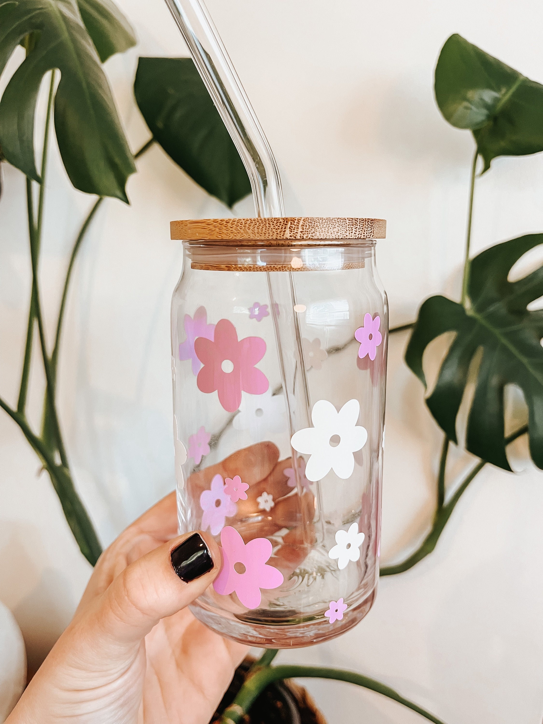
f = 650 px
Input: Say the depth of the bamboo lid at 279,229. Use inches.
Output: About 8.0 in from the camera.
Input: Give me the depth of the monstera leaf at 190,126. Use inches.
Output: Roughly 12.1 in.
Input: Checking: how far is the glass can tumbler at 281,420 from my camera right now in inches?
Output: That's 9.9 in.
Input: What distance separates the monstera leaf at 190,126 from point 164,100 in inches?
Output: That's roughly 0.7 in.
